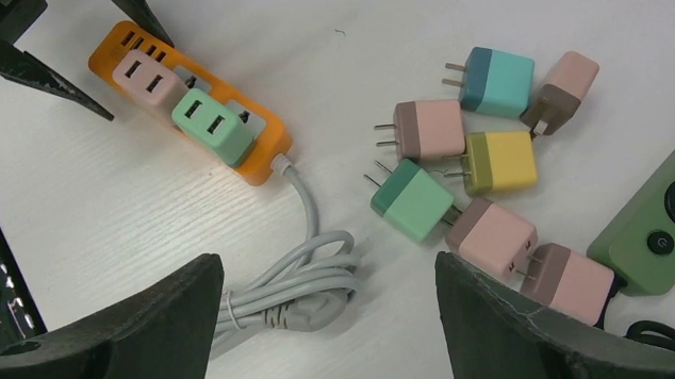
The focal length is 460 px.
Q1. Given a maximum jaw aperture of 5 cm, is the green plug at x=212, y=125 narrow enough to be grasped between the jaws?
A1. yes

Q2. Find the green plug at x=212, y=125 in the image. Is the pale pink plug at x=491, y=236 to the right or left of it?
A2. right

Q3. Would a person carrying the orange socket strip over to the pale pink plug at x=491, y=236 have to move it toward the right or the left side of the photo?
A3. right

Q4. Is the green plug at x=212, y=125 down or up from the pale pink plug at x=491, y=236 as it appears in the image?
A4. up

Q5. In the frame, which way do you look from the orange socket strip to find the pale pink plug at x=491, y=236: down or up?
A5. down

